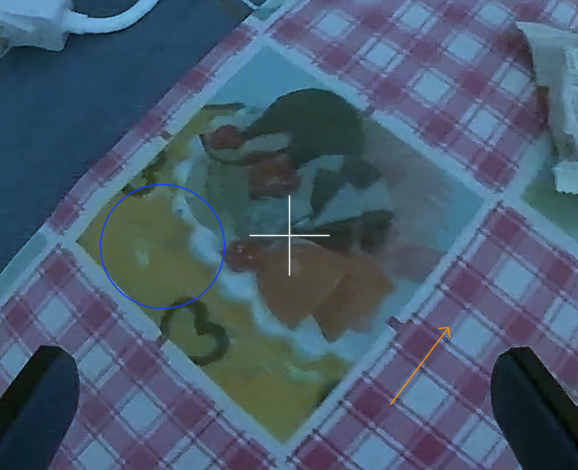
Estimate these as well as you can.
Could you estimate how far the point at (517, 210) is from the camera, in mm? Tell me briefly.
Approximately 190 millimeters.
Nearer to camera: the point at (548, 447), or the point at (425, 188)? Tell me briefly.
The nearer one is the point at (548, 447).
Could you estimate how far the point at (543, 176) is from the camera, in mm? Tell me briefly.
I'd say 192 millimeters.
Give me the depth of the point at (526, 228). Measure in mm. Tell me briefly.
The point at (526, 228) sits about 187 millimeters away.
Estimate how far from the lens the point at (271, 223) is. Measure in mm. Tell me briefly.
Maybe 199 millimeters.
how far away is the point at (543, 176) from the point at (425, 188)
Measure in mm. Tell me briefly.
Close to 49 millimeters.
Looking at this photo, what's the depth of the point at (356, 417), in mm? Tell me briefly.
I'd say 175 millimeters.
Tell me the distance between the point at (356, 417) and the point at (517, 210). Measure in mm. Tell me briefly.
It comes to 97 millimeters.
